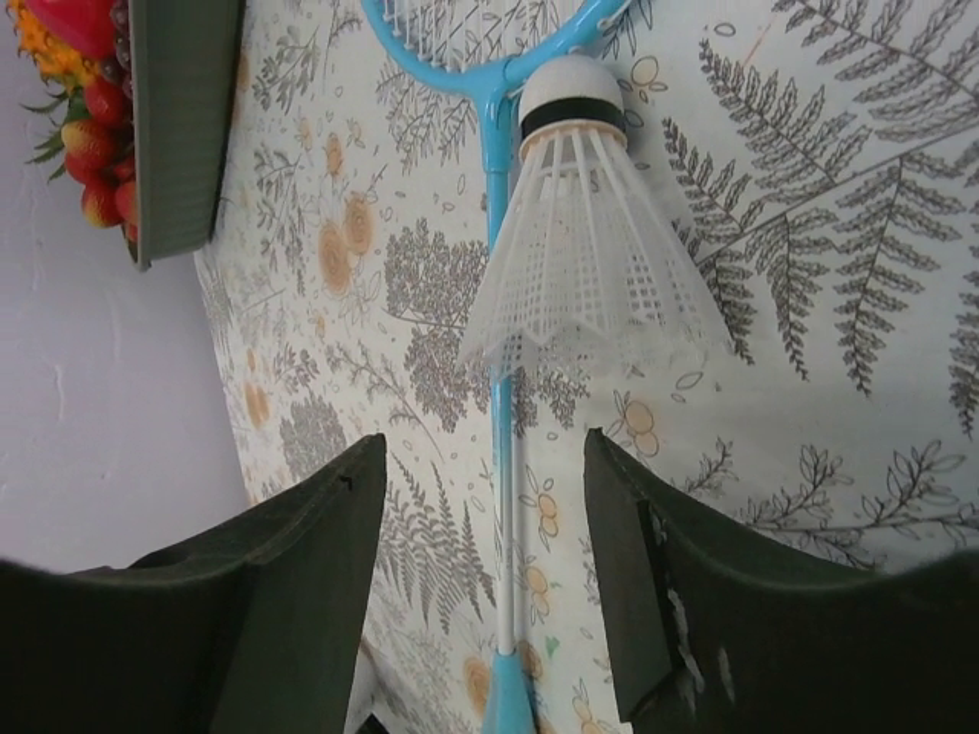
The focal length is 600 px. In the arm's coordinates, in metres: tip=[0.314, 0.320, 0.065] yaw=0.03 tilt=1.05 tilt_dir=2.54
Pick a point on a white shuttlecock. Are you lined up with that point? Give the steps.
White shuttlecock: pixel (589, 276)
Spot straight below the gripper: (623, 406)
Offset right in the picture ≈ 0.026 m, after correcting for the viewing angle (in raw pixels, the point is left of the landing spot)
Offset up in the picture ≈ 0.046 m
Picture right, in the arm's axes = (cos(yaw), sin(yaw)) = (cos(0.03), sin(0.03)) = (1.000, 0.030)
Picture up, in the arm's axes = (-sin(yaw), cos(yaw)) = (-0.030, 1.000)
Move = offset right * picture right + offset up * picture up = 0.026 * (1.000, 0.030) + 0.046 * (-0.030, 1.000) = (0.025, 0.047) m
Goal = tip + move = (0.314, 0.320) + (0.025, 0.047) = (0.339, 0.367) m
Length of the move = sqrt(0.025^2 + 0.047^2) = 0.053 m
Lined up (within 0.02 m)? 0.053 >= 0.02, so no
